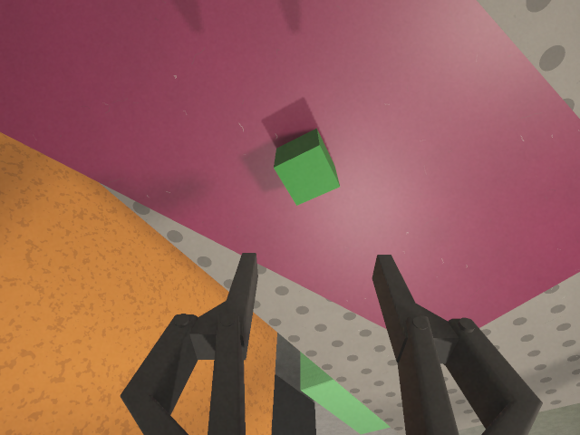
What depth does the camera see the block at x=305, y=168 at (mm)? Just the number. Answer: 212
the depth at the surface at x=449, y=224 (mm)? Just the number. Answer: 281
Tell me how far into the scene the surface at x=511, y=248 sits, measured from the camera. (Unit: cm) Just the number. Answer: 29.7
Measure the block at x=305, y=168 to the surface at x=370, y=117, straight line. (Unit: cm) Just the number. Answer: 6.6
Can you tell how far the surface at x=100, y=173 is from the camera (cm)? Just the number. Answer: 25.8
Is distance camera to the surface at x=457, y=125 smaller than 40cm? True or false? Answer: True
